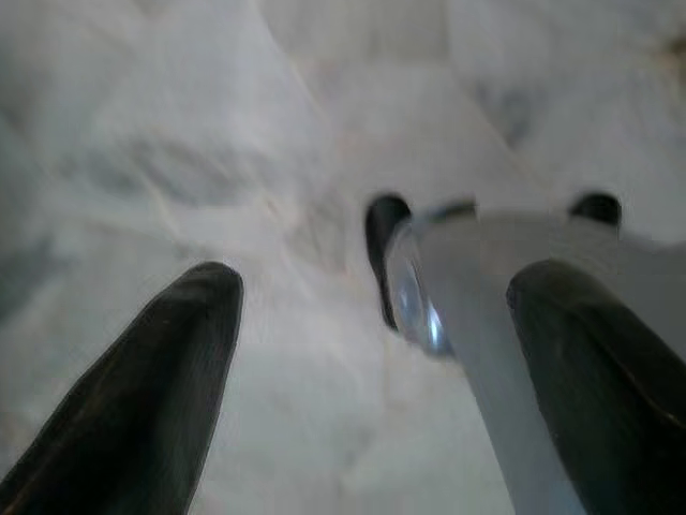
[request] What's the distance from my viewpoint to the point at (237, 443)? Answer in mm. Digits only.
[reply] 663
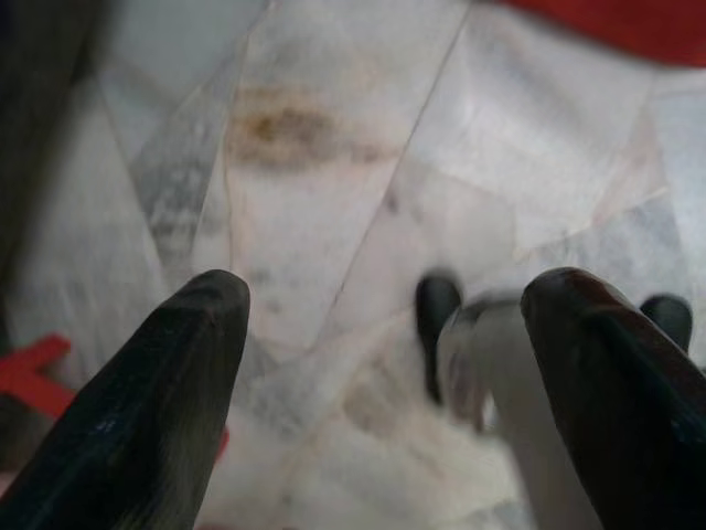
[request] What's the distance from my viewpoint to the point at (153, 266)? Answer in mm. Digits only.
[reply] 681
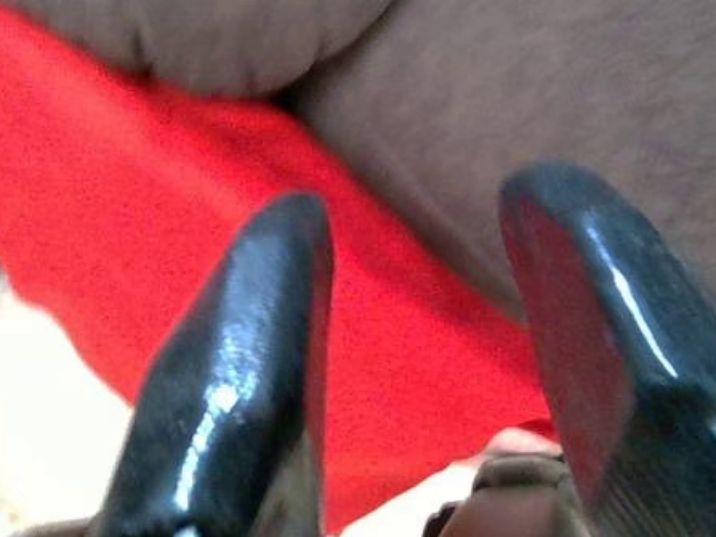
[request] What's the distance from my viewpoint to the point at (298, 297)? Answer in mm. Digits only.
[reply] 66
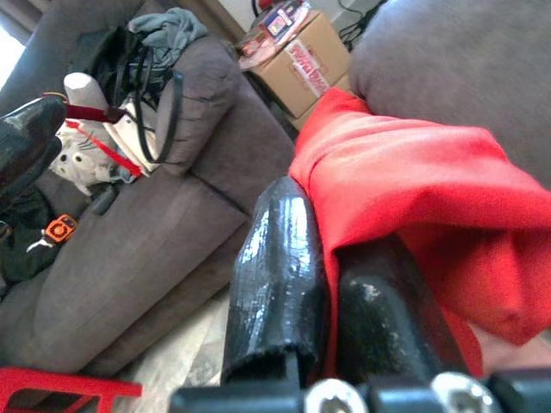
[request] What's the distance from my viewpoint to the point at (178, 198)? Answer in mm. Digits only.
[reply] 859
